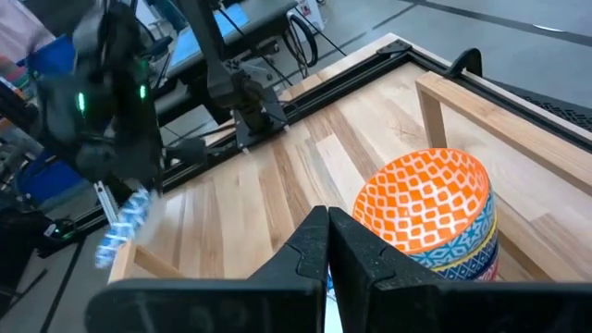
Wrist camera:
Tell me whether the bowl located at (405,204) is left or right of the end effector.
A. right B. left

A.

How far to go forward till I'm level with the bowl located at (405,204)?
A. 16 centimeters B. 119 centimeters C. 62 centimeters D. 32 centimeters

A.

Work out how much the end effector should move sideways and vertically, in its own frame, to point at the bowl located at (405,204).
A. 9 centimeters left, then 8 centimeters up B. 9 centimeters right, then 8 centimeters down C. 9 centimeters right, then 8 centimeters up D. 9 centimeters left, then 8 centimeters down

B.

